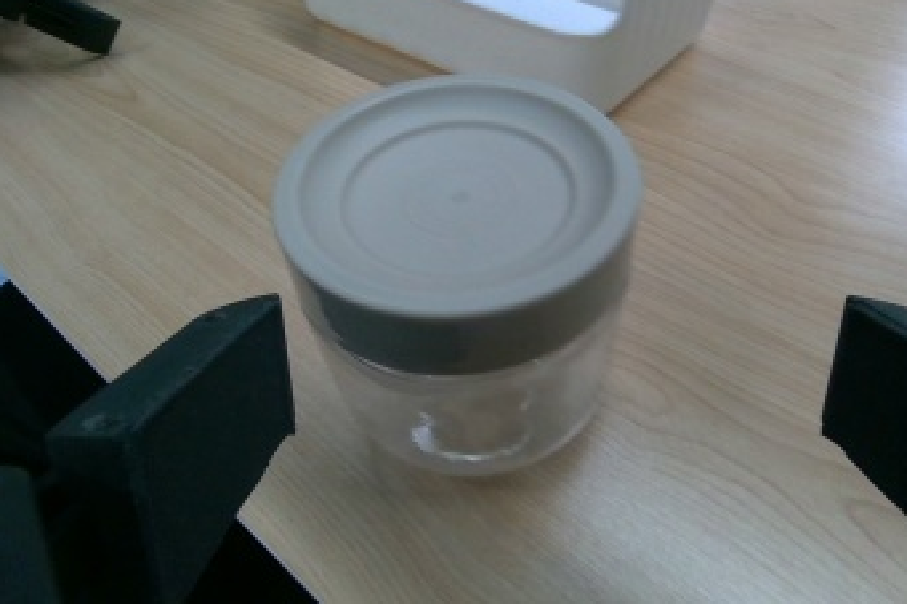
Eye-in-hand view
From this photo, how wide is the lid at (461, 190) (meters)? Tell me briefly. To fit around the lid at (461, 190), the fingers should spread 0.071 m.
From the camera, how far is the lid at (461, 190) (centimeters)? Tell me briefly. Seen from the camera, the lid at (461, 190) lies at a depth of 12.8 cm.
